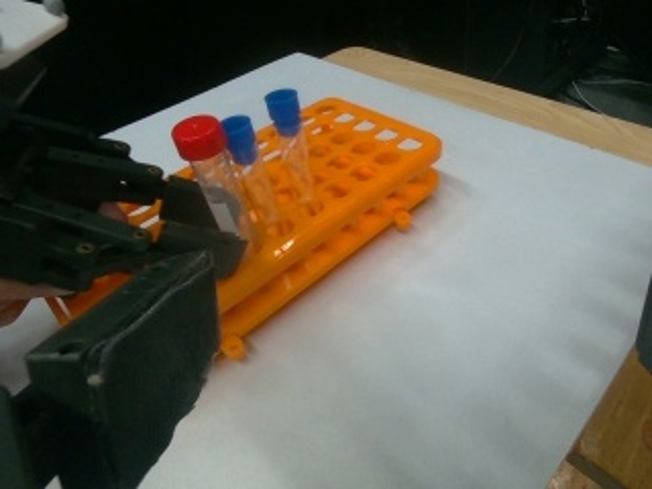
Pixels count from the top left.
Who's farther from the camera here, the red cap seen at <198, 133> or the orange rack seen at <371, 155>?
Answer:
the orange rack
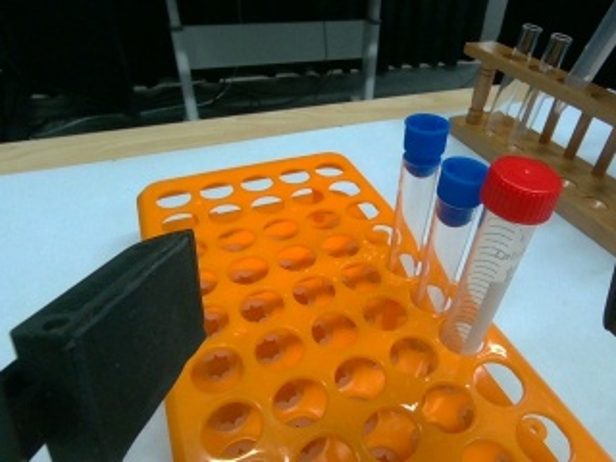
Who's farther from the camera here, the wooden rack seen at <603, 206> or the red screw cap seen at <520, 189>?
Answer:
the wooden rack
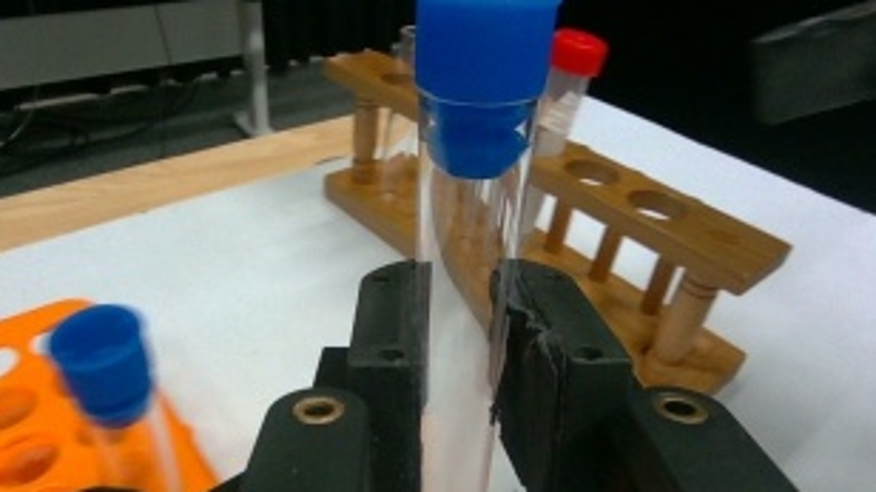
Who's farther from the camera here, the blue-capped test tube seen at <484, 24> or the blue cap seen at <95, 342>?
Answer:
the blue cap
